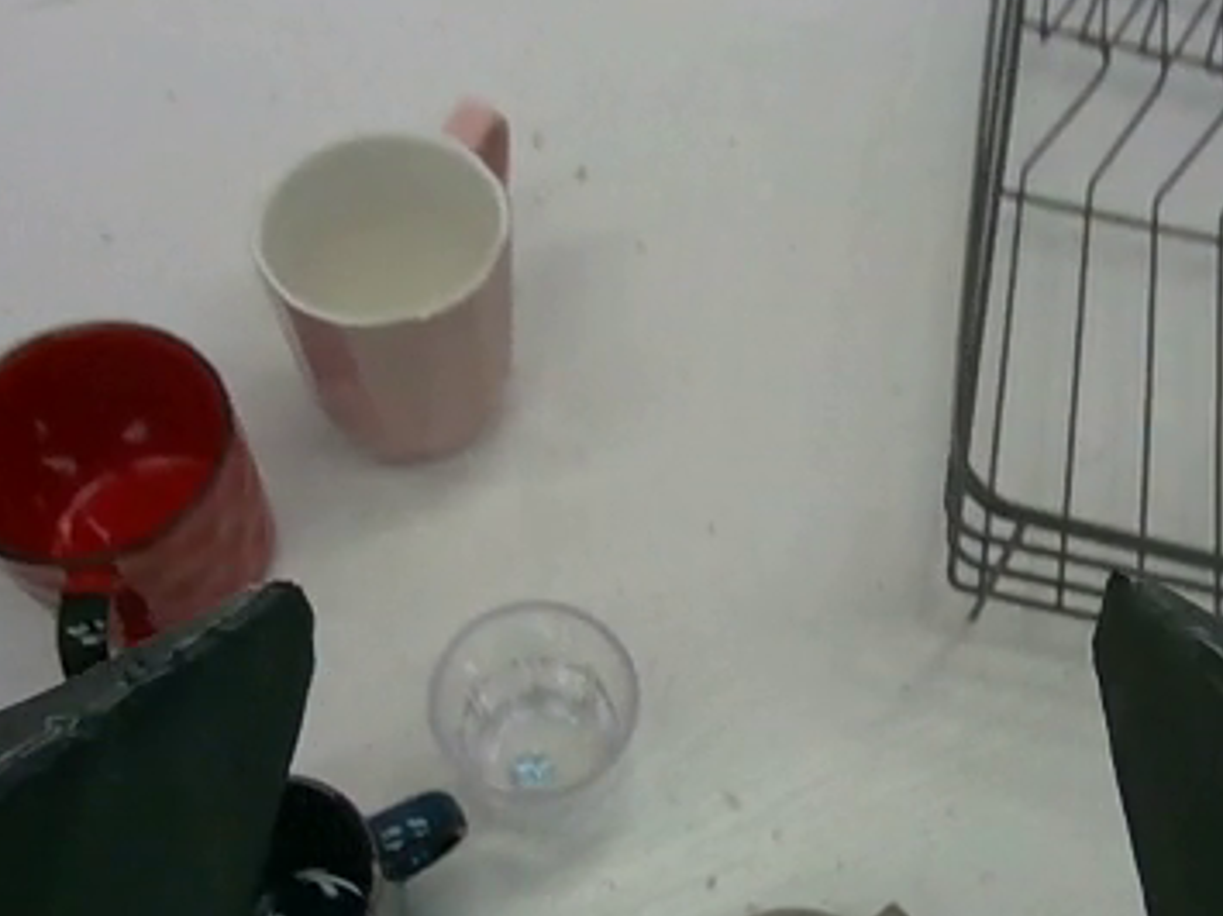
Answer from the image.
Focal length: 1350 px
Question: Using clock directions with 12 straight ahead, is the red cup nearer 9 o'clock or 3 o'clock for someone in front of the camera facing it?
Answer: 3 o'clock

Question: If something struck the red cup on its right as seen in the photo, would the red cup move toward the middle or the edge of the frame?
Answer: the edge

